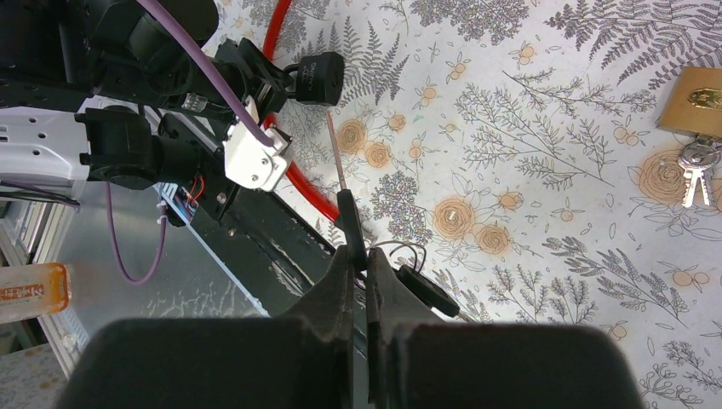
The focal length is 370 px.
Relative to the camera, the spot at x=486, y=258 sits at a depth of 34.1 cm.
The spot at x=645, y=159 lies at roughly 28.5 cm from the camera.
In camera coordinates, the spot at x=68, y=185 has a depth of 71.9 cm.
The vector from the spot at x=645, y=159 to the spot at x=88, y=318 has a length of 86.6 cm.
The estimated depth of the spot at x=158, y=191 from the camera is 58.1 cm.
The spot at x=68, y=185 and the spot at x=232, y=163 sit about 61.2 cm from each other.
